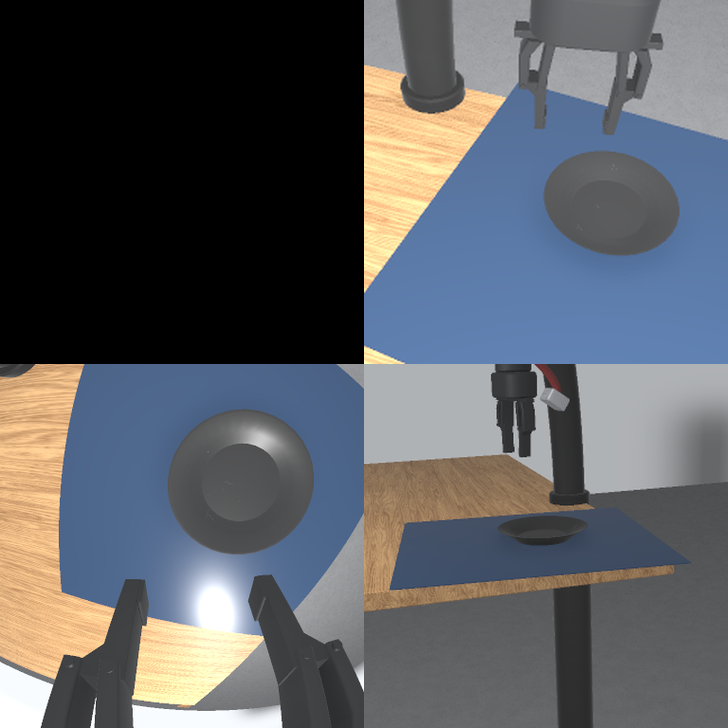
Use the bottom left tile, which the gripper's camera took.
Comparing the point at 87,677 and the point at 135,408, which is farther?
the point at 135,408

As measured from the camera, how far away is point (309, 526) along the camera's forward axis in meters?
0.241

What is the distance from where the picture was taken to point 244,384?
0.158 meters

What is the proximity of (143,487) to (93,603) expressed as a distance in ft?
0.704

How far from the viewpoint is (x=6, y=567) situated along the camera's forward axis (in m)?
0.283

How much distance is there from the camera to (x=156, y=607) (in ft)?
1.044

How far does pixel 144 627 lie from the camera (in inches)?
13.87

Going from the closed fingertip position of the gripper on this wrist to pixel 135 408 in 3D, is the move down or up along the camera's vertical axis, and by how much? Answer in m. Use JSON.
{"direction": "up", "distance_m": 0.156}

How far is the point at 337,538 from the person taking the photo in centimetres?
25.1

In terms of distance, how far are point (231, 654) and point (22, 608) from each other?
1.507 feet

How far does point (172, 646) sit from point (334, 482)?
1.266ft

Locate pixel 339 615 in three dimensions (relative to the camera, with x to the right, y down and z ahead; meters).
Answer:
(1.713, 0.751, 1.769)

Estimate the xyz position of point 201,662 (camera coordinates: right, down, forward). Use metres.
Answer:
(0.045, 0.260, 0.426)

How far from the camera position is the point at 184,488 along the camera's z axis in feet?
0.671

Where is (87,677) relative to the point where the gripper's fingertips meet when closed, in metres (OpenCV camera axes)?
(-0.041, 0.022, -0.047)

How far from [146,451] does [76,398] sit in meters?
0.098

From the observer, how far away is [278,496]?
216 mm

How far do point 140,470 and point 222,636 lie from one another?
31.8 centimetres

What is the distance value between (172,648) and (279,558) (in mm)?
271

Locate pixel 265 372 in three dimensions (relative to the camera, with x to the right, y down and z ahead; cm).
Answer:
(8.4, -17.1, 14.8)

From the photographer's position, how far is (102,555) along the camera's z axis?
10.46 inches
